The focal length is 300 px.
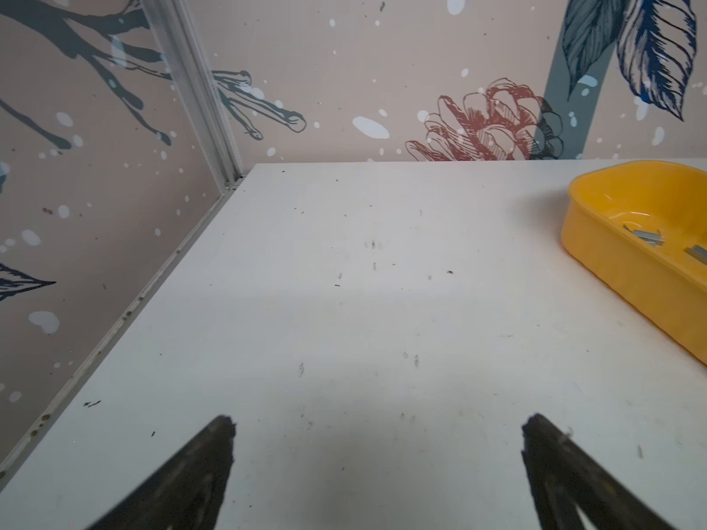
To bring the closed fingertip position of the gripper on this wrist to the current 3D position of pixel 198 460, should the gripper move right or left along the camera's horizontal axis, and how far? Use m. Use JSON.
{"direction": "left", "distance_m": 0.046}

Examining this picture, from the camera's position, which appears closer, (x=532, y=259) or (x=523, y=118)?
(x=532, y=259)

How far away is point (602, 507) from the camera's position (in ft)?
0.20

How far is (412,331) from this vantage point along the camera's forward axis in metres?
0.27

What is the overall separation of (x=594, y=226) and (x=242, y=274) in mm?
369

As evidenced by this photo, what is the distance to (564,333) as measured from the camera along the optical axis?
253 mm

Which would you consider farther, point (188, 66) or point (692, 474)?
point (188, 66)

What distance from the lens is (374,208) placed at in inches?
16.57

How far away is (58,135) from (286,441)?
361mm

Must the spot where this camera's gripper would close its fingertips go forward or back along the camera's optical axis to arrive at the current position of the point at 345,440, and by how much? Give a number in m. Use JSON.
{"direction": "forward", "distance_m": 0.124}

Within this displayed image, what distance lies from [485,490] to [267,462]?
0.481 ft

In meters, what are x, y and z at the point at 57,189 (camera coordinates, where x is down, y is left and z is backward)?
(-0.071, 0.295, -0.323)

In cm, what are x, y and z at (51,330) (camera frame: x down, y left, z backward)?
(6.0, 29.5, -32.0)

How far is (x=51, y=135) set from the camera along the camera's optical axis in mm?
319

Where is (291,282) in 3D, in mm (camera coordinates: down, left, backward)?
(18, 66, -334)

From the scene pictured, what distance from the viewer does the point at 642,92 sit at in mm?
422

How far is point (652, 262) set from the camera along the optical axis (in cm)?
22.4

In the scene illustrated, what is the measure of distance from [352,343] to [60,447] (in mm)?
225

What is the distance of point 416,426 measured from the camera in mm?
218

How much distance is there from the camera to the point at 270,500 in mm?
200

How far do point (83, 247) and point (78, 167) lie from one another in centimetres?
8.1

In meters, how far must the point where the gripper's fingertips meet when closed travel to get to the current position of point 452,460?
0.14

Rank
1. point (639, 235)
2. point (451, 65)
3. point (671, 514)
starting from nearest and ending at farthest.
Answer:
point (671, 514) < point (639, 235) < point (451, 65)

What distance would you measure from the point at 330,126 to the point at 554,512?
533mm

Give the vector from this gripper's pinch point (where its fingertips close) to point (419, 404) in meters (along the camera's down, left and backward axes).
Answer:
(0.051, -0.045, -0.134)

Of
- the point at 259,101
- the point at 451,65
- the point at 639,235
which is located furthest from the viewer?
the point at 259,101

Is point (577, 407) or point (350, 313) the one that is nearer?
point (577, 407)
